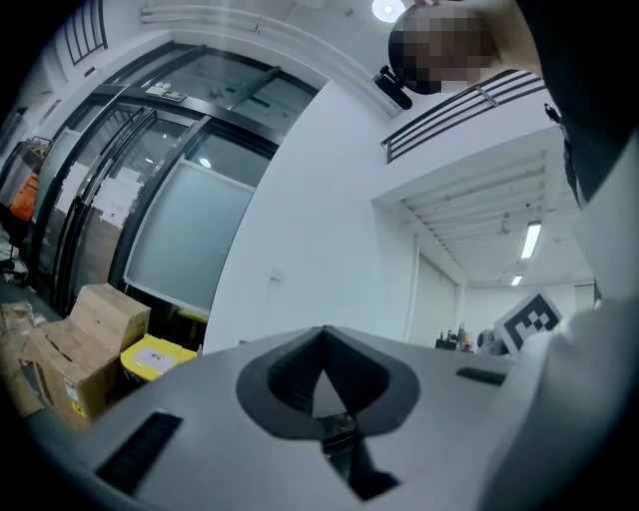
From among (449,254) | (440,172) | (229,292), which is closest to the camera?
(229,292)

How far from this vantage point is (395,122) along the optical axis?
1.94 m

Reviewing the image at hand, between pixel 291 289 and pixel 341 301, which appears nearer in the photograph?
pixel 291 289

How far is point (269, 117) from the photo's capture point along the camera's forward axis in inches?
50.45

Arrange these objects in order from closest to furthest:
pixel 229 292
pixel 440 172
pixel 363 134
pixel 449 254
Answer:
pixel 229 292
pixel 440 172
pixel 363 134
pixel 449 254

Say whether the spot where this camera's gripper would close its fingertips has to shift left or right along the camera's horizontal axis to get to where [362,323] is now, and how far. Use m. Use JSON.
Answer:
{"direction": "right", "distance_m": 0.406}

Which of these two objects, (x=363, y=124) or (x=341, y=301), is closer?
(x=341, y=301)

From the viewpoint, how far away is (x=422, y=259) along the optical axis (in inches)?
100.58

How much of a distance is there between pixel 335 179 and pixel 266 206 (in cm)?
77.2

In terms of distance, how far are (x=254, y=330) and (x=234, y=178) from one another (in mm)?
1320

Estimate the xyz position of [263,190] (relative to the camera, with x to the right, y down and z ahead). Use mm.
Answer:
(-437, -475, 1041)

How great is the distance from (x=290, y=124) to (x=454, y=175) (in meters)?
1.76

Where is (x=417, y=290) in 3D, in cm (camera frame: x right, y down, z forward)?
(167.0, 65.3, 232.9)

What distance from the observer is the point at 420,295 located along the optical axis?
2.38 metres

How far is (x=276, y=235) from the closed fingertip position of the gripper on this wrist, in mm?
1035

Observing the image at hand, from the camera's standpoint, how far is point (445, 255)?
2.75 m

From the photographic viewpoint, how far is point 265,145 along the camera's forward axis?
4.252 feet

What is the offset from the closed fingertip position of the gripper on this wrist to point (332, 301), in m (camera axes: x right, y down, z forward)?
(0.089, 0.363, 1.146)

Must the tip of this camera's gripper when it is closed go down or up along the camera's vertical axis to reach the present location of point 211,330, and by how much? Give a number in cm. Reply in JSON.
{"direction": "down", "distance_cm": 44.1}

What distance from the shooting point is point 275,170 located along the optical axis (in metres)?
1.10

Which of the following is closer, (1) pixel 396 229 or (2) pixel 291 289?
(2) pixel 291 289

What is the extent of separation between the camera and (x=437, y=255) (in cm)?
257.4

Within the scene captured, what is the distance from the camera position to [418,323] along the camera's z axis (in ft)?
7.49

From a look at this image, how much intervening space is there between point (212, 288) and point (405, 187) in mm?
1976

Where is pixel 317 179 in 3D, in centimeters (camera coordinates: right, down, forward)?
(-4.2, -68.1, 130.0)

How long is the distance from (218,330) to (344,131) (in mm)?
2390

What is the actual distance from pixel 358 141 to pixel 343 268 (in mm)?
1696
